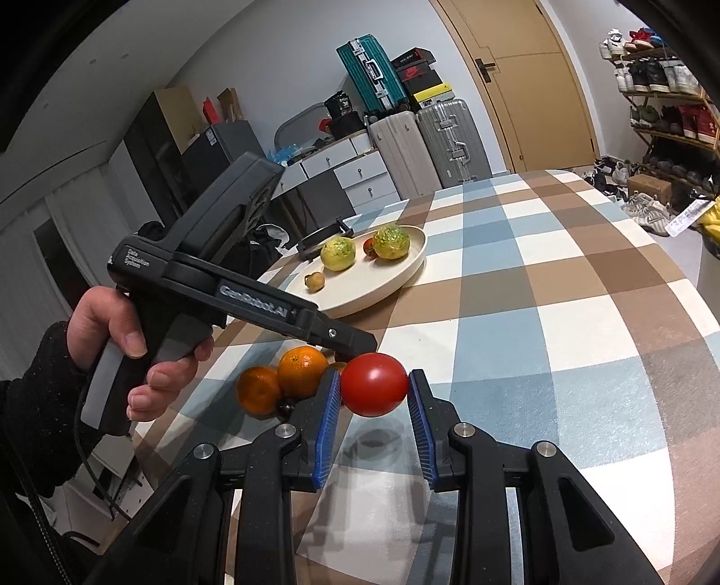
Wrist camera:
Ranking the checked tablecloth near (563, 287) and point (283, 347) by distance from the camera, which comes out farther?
point (283, 347)

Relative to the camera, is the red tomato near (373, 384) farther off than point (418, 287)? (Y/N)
N

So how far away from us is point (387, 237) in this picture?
13.4 inches

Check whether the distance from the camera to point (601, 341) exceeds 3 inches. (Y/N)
Y

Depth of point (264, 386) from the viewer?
8.3 inches

